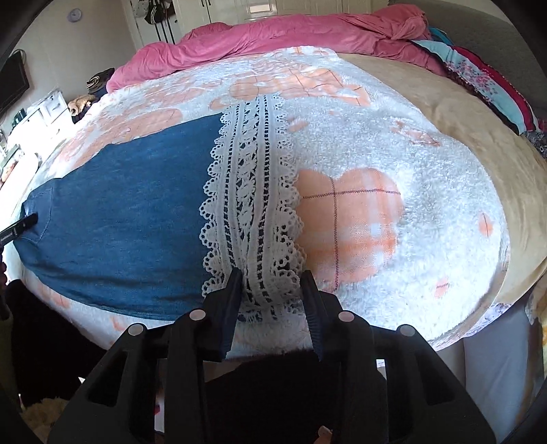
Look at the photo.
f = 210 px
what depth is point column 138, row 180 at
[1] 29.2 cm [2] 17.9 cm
[2] 17.9 cm
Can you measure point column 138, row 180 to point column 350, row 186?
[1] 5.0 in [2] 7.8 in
[2] 7.8 in
